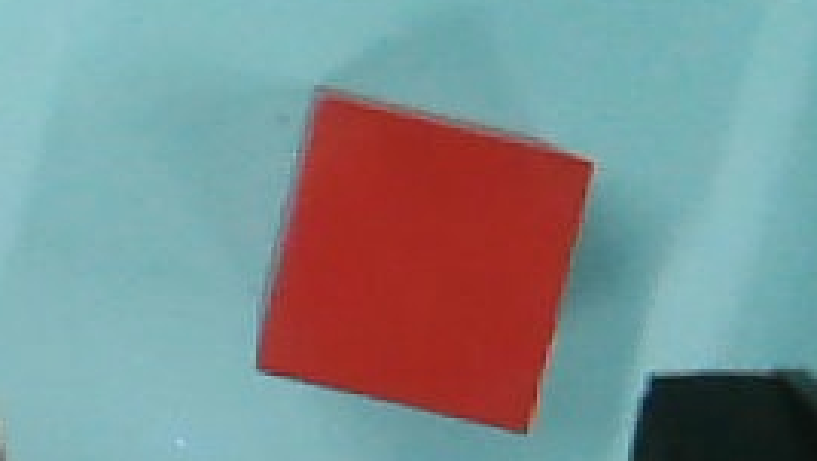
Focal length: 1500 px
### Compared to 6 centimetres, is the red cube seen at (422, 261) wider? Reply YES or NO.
NO

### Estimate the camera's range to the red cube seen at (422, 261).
18.2 centimetres

